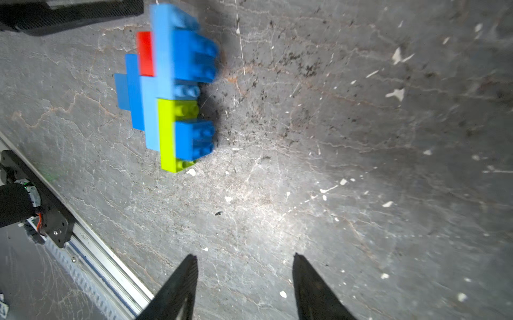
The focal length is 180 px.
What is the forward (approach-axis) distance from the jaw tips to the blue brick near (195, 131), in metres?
0.083 m
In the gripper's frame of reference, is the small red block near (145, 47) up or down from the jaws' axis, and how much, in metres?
0.099 m up
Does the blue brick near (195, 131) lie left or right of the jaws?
left
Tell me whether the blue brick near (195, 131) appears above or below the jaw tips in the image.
above
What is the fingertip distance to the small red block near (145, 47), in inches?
6.5 in
